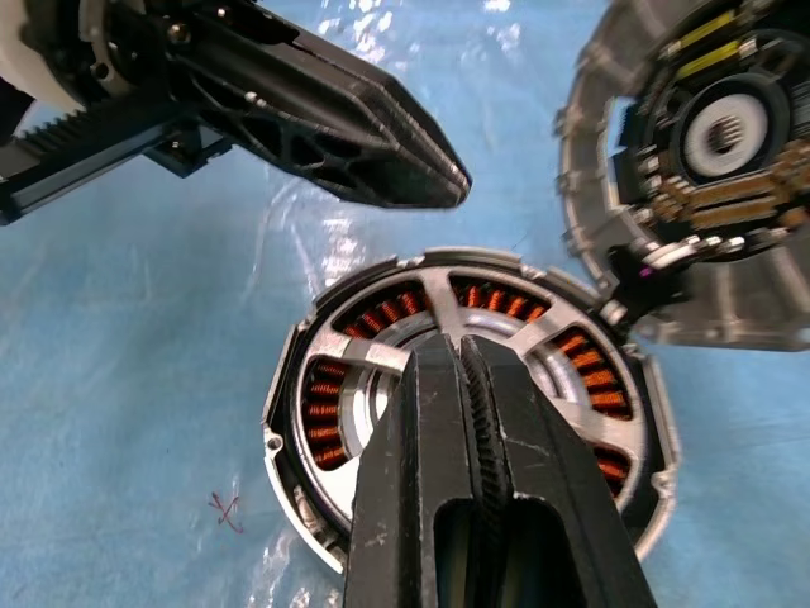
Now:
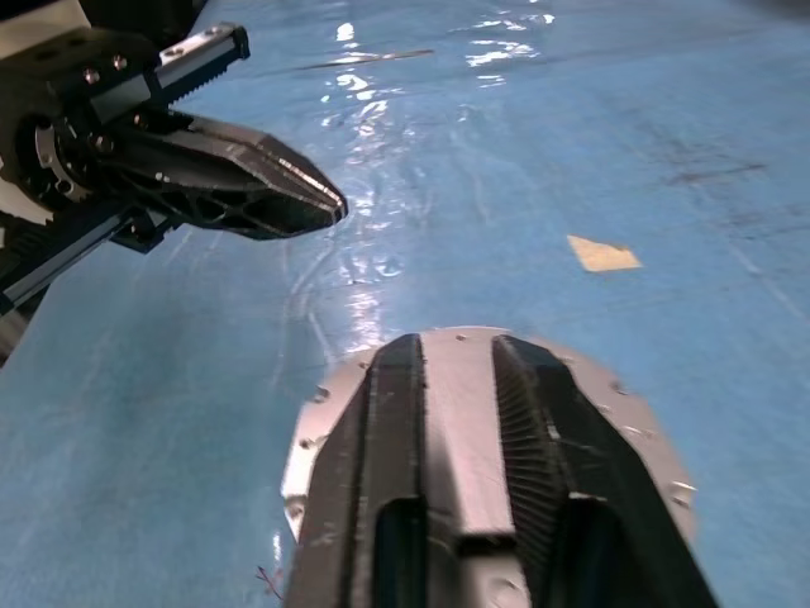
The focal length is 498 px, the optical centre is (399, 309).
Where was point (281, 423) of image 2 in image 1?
[250, 340]
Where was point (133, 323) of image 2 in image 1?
[88, 219]
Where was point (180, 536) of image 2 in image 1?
[125, 453]
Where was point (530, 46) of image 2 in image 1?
out of view
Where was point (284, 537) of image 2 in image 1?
[245, 464]
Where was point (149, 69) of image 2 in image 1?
out of view
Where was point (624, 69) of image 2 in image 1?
hidden
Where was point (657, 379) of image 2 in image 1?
hidden
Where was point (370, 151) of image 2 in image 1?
hidden
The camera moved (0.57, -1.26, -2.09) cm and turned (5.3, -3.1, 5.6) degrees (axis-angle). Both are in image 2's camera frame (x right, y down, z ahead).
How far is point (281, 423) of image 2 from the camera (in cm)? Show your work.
Match in image 1: (250, 340)
Lens distortion: small
Without the rotation = (250, 340) rotated by (-5.3, 3.1, -5.6) degrees = (283, 399)
Parallax in y = 399 - 423 = -24 px
Pixels from centre = 399 - 309 = 90 px
Depth = (focal length · move down - pixels from centre · move ahead) / parallax = (498 · (-1.26) - 90 · (-2.09)) / (-24) = (-627.48 - (-188.1)) / (-24) = -439.38 / (-24) = 18.3 cm
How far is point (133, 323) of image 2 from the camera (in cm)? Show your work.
Match in image 1: (88, 219)
Lens distortion: small
Without the rotation = (88, 219) rotated by (-5.3, 3.1, -5.6) degrees = (122, 296)
Parallax in y = 296 - 323 = -27 px
Pixels from centre = 296 - 309 = -13 px
Depth = (focal length · move down - pixels from centre · move ahead) / parallax = (498 · (-1.26) - (-13) · (-2.09)) / (-27) = (-627.48 - 27.17) / (-27) = -654.65 / (-27) = 24.2 cm
